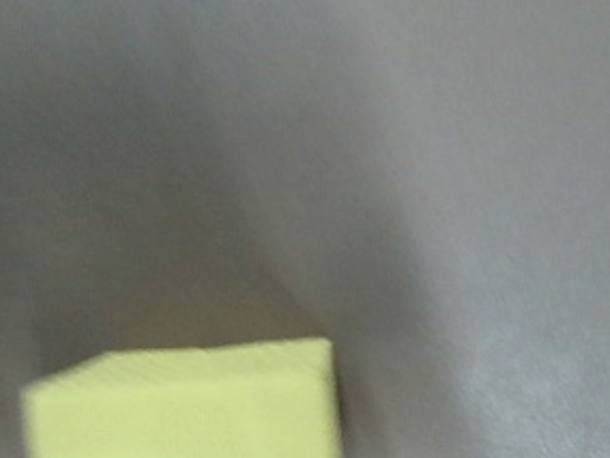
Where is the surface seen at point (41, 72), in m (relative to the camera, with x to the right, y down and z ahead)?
(-0.067, -0.040, 0.215)

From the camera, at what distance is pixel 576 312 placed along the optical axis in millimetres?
210

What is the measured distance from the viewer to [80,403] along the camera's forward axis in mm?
157

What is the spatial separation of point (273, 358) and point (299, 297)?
3.3 centimetres

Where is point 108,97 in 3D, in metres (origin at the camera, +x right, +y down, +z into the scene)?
(-0.050, -0.033, 0.214)

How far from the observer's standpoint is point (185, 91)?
0.214 metres

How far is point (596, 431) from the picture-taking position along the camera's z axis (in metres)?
0.209

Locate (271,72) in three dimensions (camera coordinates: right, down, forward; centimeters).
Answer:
(-0.9, -3.9, 21.4)

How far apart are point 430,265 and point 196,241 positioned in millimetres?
60

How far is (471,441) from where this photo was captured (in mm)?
210

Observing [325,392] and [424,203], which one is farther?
[424,203]

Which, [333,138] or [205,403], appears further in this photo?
[333,138]

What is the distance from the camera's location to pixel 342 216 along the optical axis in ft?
0.699

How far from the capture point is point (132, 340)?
214mm

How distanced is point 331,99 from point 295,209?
0.029 m

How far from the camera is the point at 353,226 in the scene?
0.213m

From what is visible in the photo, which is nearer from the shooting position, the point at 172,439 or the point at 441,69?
the point at 172,439

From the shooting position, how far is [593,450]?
209 millimetres

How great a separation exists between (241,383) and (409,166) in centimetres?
8.2

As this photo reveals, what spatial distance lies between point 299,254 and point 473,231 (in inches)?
1.75

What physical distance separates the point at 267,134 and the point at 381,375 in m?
0.068
